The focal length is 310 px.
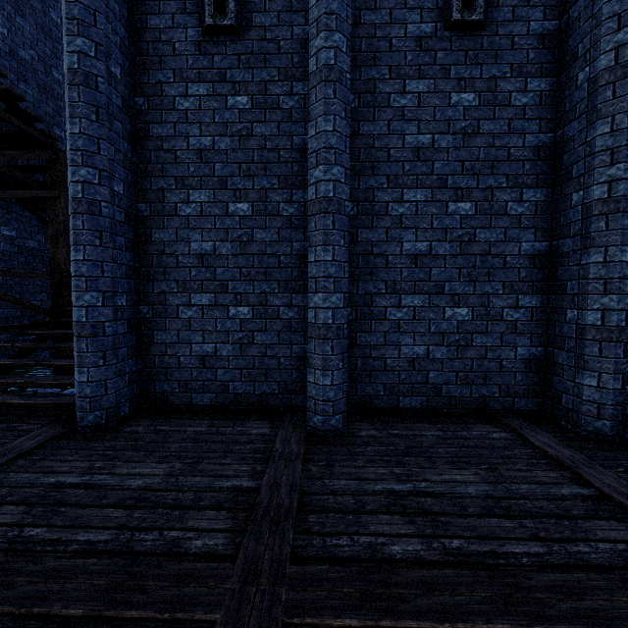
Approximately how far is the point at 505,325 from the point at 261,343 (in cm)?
356

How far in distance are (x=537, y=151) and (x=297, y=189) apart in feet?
11.1

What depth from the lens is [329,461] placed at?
128 inches

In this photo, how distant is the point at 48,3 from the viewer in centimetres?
821

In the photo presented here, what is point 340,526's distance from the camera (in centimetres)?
233

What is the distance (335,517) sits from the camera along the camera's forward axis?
2.42 meters

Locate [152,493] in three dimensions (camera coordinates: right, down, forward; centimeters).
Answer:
(-140, 155, 271)

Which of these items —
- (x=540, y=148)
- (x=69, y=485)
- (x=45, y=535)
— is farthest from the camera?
(x=540, y=148)

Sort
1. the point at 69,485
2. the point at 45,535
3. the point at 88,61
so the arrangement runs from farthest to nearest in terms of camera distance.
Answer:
the point at 88,61 → the point at 69,485 → the point at 45,535

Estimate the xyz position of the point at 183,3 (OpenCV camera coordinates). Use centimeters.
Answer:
(-185, -439, 444)

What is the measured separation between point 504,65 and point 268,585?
6.33 metres

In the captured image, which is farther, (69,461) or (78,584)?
(69,461)

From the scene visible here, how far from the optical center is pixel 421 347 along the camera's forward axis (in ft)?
15.0

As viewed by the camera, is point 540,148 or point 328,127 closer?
point 328,127

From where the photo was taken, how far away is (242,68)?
14.6ft

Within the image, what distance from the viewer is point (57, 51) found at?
8.49 meters

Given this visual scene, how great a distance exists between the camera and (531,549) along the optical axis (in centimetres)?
213

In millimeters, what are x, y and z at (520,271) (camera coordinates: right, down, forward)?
(2952, -610, 4488)

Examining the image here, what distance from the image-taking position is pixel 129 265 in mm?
4398

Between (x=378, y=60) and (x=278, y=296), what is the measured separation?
3602mm

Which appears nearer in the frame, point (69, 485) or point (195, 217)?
point (69, 485)

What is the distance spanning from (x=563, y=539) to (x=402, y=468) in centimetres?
126

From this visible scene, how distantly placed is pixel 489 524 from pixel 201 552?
6.83ft
